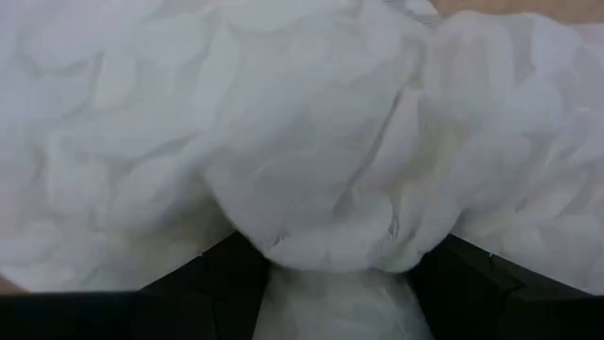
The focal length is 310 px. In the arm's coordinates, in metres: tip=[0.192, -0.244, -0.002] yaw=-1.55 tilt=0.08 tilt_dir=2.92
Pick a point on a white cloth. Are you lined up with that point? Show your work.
White cloth: pixel (329, 293)
Going straight down, the gripper lands at: (332, 226)
Offset right in the picture ≈ -0.003 m
Offset up in the picture ≈ -0.002 m
Picture right, in the arm's axes = (cos(yaw), sin(yaw)) = (cos(-1.55), sin(-1.55)) = (0.021, -1.000)
Picture up, in the arm's axes = (-sin(yaw), cos(yaw)) = (1.000, 0.021)
Move = offset right · picture right + offset up · picture up = -0.003 · (0.021, -1.000) + (-0.002) · (1.000, 0.021) = (-0.002, 0.003) m
Target = tip + move = (0.192, -0.244) + (-0.002, 0.003) = (0.190, -0.241) m
Distance to move = √((-0.002)² + 0.003²) = 0.004 m
Lined up (within 0.02 m)? 0.004 < 0.02, so yes
